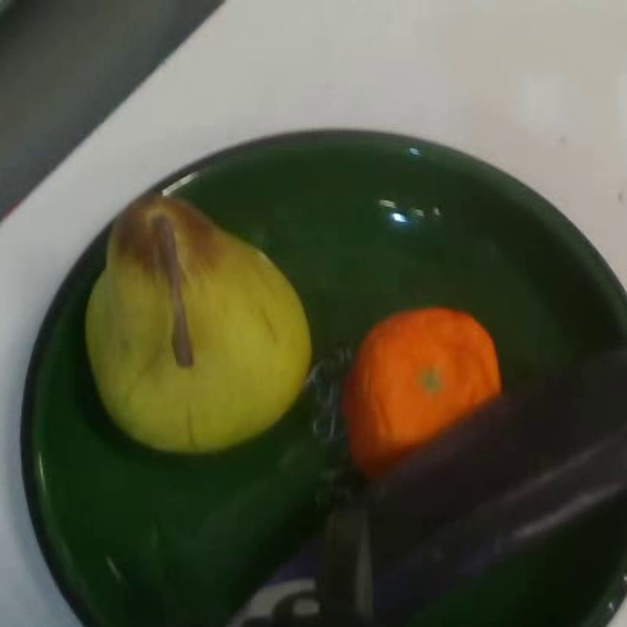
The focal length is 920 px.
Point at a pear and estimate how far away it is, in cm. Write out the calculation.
Position in the image: (194, 321)
Opposite edges: (125, 431), (248, 245)
Span in the image = √((248 − 125)² + (431 − 245)²) = 223 px
True span ≈ 7.2 cm
Depth = focal length × true span ÷ span in the image = 920 × 7.2 ÷ 223 = 29.7 cm
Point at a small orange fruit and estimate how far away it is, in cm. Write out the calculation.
Position in the image: (425, 367)
Opposite edges: (348, 420), (482, 327)
Span in the image = √((482 − 348)² + (420 − 327)²) = 163 px
True span ≈ 5.7 cm
Depth = focal length × true span ÷ span in the image = 920 × 5.7 ÷ 163 = 32.2 cm
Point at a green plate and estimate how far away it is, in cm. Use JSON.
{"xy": [383, 225], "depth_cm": 37.5}
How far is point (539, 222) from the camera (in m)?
0.36
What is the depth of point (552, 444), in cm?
27.6
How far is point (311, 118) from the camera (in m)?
0.40
